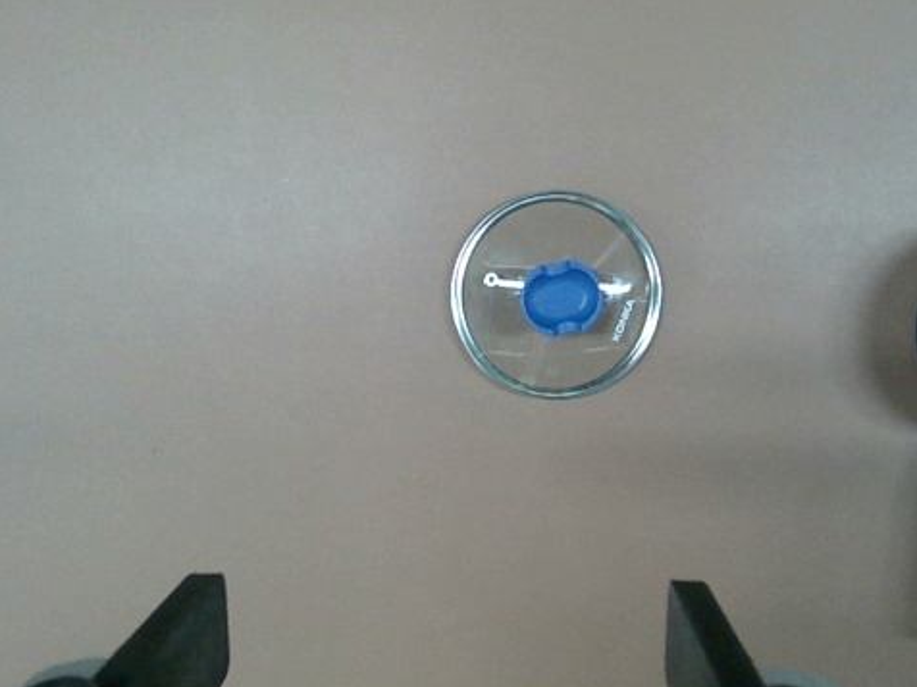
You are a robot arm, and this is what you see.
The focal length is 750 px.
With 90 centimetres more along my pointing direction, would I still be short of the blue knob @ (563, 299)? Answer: no
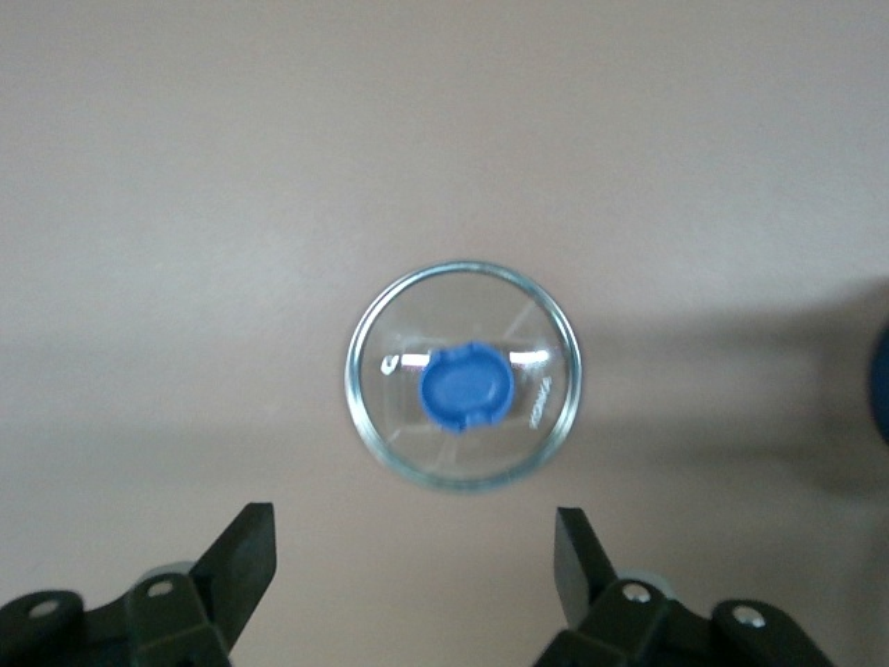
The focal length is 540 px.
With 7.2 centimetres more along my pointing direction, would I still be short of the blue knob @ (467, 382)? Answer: yes
